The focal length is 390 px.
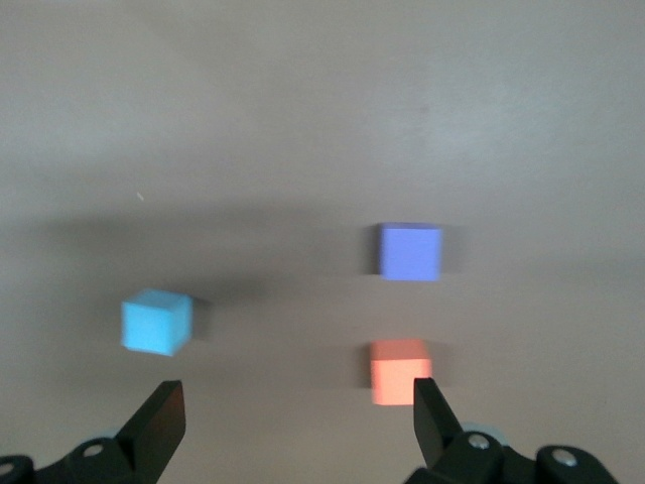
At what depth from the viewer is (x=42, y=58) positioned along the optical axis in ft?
1.598

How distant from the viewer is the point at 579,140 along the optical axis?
0.454 metres

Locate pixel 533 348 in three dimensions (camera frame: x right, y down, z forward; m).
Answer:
(0.273, 0.137, 0.507)

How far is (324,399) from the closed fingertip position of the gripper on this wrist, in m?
0.415

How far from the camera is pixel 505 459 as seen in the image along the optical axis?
3.92 inches

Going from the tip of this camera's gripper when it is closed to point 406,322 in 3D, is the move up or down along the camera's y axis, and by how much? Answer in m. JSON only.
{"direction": "down", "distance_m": 0.044}

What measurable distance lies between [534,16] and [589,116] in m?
0.130

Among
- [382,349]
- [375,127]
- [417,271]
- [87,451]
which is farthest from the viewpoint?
[382,349]

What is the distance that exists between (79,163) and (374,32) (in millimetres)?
411

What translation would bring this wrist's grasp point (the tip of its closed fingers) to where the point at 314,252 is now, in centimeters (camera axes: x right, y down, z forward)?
(-0.2, -4.8, 34.4)

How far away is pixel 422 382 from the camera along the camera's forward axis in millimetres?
140

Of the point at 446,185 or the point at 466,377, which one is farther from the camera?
the point at 466,377

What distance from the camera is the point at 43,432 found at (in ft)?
1.957

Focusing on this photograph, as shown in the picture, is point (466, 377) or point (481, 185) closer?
point (481, 185)

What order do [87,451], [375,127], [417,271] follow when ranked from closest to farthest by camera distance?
[87,451] → [417,271] → [375,127]

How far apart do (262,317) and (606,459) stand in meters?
0.508

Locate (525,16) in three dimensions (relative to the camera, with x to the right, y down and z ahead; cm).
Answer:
(22.6, -25.6, 43.5)

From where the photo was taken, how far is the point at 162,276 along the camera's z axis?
1.747 ft

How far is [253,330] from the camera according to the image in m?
0.536

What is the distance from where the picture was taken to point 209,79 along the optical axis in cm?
47.6

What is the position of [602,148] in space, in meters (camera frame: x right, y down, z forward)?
(0.326, -0.112, 0.454)

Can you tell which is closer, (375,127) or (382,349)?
(375,127)

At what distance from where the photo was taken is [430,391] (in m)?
0.134

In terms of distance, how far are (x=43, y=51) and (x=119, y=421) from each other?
520 millimetres

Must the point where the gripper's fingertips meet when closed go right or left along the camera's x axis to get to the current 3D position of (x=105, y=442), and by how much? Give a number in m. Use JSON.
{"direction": "left", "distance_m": 0.050}

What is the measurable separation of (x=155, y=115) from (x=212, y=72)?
91 millimetres

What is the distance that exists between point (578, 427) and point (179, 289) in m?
0.574
